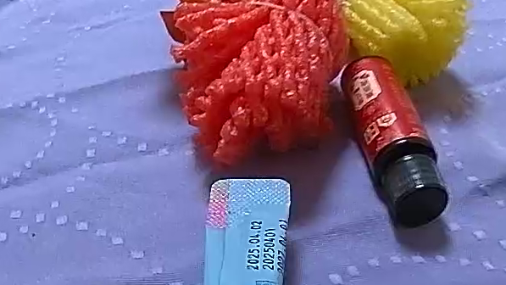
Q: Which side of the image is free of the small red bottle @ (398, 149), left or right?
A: left
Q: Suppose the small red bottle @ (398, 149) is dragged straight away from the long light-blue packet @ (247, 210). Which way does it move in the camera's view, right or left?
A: right
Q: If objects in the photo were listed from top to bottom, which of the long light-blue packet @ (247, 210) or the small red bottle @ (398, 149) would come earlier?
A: the small red bottle
